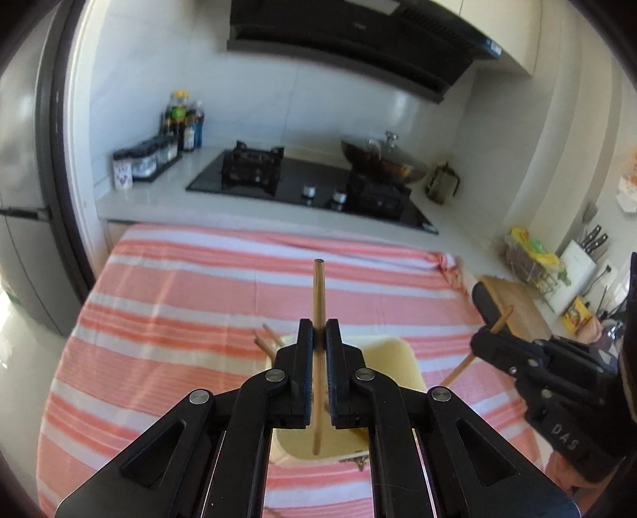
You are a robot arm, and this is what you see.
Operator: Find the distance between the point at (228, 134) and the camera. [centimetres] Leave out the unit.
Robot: 88.4
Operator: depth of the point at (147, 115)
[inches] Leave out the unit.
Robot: 22.0
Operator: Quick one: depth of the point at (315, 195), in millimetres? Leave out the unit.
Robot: 685
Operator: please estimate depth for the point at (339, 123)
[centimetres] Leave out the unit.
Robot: 90.7
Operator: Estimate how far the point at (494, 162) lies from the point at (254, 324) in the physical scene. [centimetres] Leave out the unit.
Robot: 98.9
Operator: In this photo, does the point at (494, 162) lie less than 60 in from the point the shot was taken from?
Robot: yes
